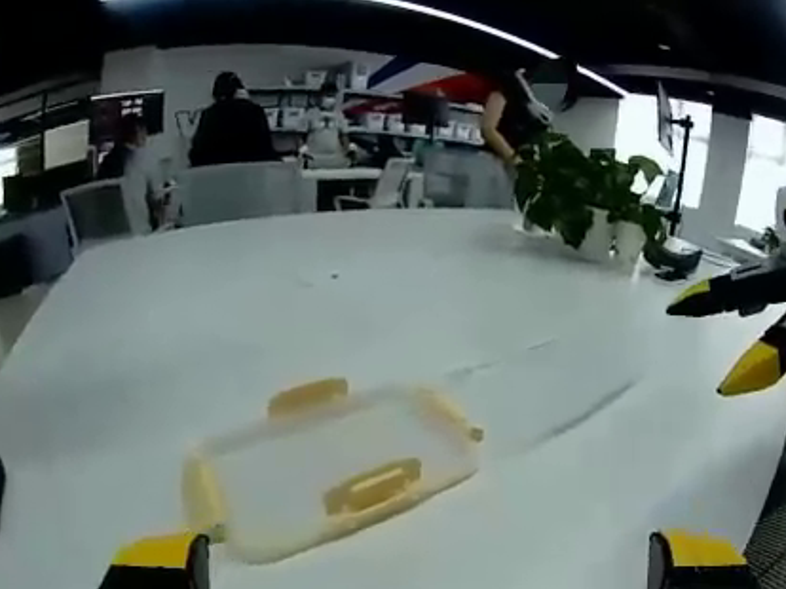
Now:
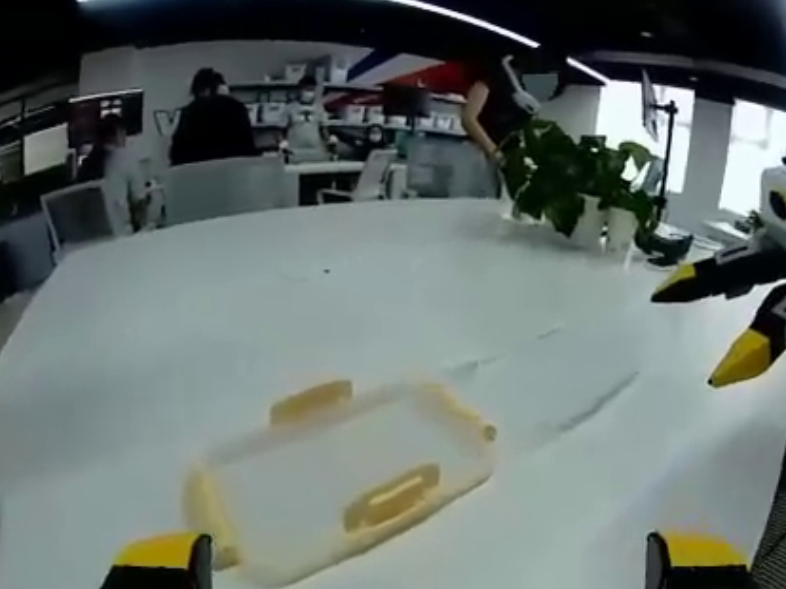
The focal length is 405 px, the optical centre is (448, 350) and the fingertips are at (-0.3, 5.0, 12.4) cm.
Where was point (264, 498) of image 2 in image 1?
[257, 484]
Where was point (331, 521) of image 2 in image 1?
[316, 506]
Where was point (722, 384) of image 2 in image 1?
[731, 394]
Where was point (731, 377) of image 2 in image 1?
[741, 387]
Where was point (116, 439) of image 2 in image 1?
[123, 428]
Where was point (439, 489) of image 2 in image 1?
[421, 482]
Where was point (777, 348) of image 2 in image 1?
out of view
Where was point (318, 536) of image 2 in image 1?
[305, 520]
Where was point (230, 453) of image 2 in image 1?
[228, 444]
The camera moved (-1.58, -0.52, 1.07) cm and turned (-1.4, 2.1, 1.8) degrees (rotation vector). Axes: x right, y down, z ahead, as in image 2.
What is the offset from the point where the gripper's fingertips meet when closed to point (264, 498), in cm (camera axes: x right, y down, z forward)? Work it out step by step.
Same point in image 1: (257, 484)
Lens distortion: significant, but it mostly cancels in the depth
With the camera's turn undone = (257, 484) rotated by (1.4, -2.1, -1.8) degrees = (244, 482)
Disparity in x = 244 − 264 = -20 px
Pixels from centre = 244 − 448 = -204 px
Depth = (focal length × move right − pixels from centre × move ahead) ÷ disparity = (405 × (-1.58) − (-204) × 1.07) ÷ (-20) = (-639.9 − (-218.28)) ÷ (-20) = -421.62 ÷ (-20) = 21.1 cm
Right of the camera ≈ -10.9 cm
Down from the camera ≈ 8.8 cm
Offset = (right, down, depth) − fingertips = (-10.9, 8.8, 21.1) − (-0.3, 5.0, 12.4) = (-10.6, 3.8, 8.7) cm
If I closed now, would that point be between the fingertips? no
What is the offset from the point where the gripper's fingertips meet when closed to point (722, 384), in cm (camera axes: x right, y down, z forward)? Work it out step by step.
Same point in image 1: (731, 394)
Lens distortion: too large to triangulate
Estimated depth ≈ 22.4 cm
Right of the camera ≈ 18.4 cm
Down from the camera ≈ 2.3 cm
Offset = (right, down, depth) − fingertips = (18.4, 2.3, 22.4) − (-0.3, 5.0, 12.4) = (18.7, -2.7, 10.0) cm
If I closed now, would that point be between the fingertips? no
